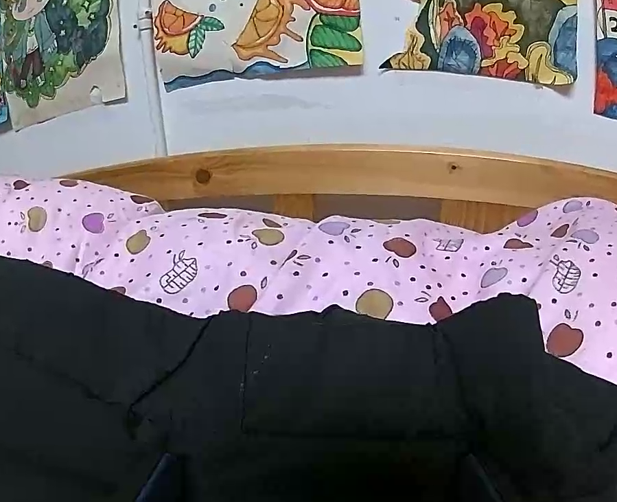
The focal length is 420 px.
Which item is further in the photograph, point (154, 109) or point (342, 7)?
point (154, 109)

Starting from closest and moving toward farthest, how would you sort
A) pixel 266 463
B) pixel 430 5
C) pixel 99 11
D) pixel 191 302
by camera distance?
pixel 266 463 < pixel 191 302 < pixel 430 5 < pixel 99 11

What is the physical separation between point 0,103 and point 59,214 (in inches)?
20.66

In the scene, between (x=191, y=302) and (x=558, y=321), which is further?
(x=191, y=302)

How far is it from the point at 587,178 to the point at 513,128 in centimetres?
10.5

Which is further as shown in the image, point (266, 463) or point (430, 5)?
point (430, 5)

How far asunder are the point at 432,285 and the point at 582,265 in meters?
0.085

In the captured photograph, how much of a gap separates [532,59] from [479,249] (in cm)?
33.5

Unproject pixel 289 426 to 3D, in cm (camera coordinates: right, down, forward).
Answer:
(-0.6, 5.2, 11.9)

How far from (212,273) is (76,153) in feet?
1.665

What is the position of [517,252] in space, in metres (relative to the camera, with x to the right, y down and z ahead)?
(0.119, -0.004, 0.222)

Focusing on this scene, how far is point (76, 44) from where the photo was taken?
0.507 metres

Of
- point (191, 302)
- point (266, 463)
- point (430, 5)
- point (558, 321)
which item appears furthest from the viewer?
point (430, 5)

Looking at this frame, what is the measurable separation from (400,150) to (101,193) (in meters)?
0.297

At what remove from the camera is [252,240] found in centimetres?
23.5

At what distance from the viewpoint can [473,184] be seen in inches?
16.56

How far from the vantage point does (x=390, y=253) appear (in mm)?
219

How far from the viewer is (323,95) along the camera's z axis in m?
0.485

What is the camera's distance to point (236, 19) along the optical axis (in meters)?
0.464

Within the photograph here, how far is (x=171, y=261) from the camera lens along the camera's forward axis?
22.6 cm

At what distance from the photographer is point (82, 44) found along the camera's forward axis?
0.505 m

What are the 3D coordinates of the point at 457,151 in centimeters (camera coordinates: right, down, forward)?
(16.0, -11.5, 43.6)

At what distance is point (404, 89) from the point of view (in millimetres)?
463
